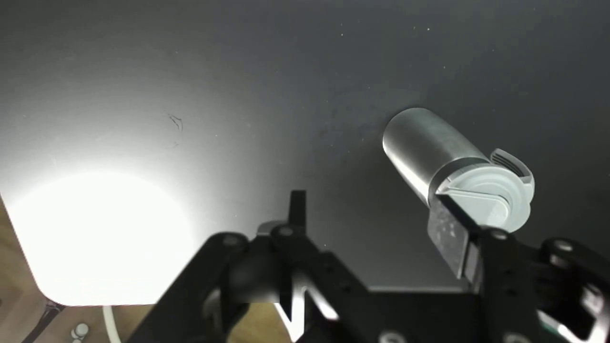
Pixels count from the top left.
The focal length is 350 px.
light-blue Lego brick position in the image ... No light-blue Lego brick visible
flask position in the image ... [429, 143]
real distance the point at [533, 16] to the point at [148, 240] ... 71.1 cm
